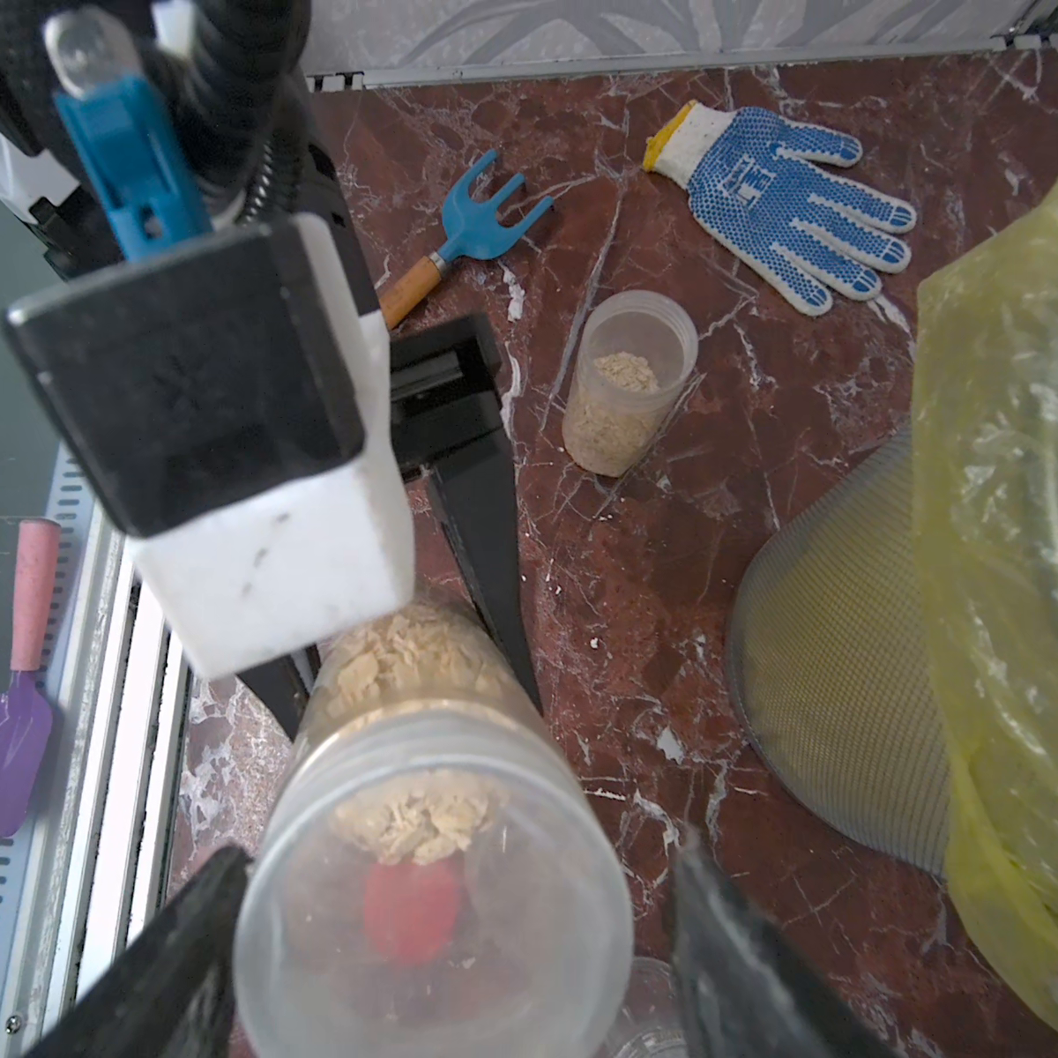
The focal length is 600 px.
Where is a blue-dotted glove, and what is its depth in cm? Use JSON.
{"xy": [802, 222], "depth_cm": 48.3}
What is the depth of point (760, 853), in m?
0.377
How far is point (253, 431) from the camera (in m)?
0.064
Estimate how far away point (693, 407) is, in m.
0.456
